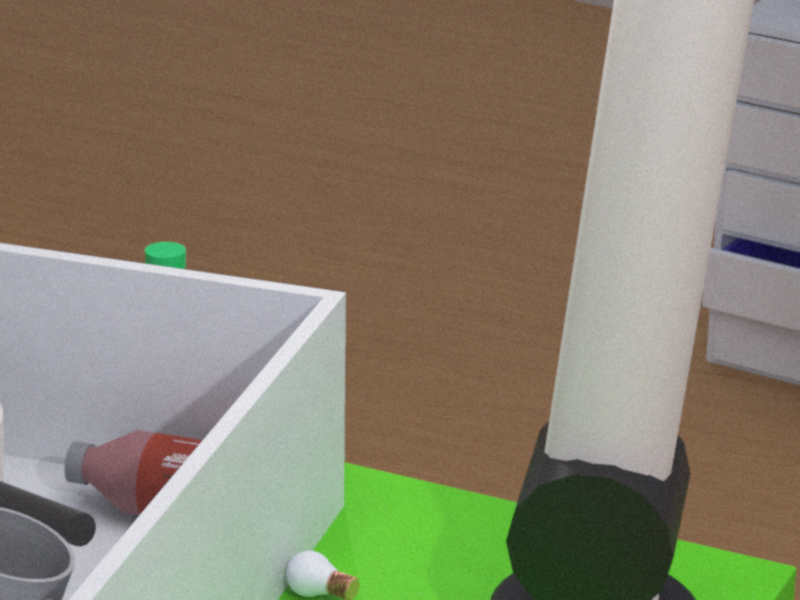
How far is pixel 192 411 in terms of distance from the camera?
2048mm

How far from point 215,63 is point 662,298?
3.253m

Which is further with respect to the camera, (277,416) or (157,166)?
(157,166)

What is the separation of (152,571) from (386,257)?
248.1 cm

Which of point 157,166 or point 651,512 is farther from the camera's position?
point 157,166

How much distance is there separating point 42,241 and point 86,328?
216.0 cm

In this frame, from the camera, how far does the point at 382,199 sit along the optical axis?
4.356 meters

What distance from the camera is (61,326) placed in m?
2.054

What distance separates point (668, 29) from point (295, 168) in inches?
111.60

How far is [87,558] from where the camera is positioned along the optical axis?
1972 millimetres

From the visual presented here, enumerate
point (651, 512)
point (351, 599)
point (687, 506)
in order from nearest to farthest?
point (651, 512) < point (351, 599) < point (687, 506)

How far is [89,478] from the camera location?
202.3 centimetres

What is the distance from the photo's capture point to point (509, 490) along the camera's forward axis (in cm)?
349.0

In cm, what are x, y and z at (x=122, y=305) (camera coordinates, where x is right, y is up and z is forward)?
(-20.0, -0.4, 203.1)

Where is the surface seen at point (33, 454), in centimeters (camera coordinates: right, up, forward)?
(-27.4, -11.5, 210.5)

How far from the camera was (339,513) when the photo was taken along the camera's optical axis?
204.4 centimetres

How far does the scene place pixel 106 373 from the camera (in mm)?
2058

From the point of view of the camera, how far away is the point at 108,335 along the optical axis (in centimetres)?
204.4

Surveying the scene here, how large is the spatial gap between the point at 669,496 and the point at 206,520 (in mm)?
294

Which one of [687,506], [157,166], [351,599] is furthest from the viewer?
[157,166]

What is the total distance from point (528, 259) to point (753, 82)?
616 mm

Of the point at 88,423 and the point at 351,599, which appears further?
the point at 88,423

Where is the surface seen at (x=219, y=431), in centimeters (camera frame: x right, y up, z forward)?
(-11.4, -8.3, 178.5)
